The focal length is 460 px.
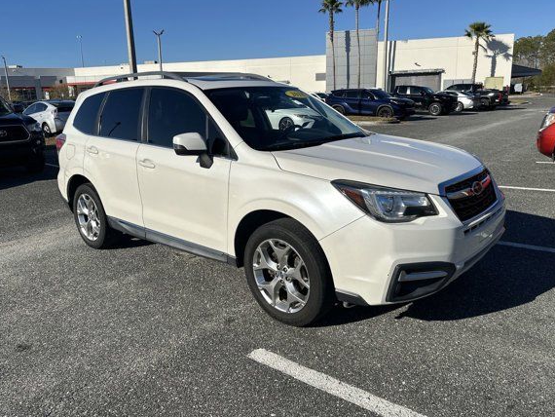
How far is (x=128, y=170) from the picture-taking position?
14.0 feet

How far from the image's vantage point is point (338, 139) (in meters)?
3.91

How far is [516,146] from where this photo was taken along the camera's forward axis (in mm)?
12242

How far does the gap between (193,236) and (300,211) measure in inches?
46.2

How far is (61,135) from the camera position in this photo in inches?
208

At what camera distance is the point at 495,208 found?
343 cm

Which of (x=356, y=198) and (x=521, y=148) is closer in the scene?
(x=356, y=198)

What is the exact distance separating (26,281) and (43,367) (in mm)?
1644

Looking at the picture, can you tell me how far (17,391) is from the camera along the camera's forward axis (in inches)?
107

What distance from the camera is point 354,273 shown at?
288 cm

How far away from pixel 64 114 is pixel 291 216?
1598 centimetres

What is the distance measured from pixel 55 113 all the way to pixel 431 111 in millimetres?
20408

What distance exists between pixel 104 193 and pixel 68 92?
84688 mm

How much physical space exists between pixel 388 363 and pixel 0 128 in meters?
8.85

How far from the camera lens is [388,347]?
10.1 feet

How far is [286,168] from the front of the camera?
315cm

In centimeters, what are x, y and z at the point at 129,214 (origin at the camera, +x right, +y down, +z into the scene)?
(-141, 6, 440)

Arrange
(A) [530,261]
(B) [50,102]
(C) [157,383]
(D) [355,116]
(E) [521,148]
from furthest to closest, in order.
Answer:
(D) [355,116], (B) [50,102], (E) [521,148], (A) [530,261], (C) [157,383]

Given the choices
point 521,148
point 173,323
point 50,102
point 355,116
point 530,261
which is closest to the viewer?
point 173,323

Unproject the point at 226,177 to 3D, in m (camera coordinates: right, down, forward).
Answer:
(-0.38, -0.23, 3.43)

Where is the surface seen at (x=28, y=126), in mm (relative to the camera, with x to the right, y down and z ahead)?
(-5147, -1703, 9543)

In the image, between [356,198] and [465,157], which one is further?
[465,157]

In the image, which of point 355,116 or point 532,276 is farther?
point 355,116
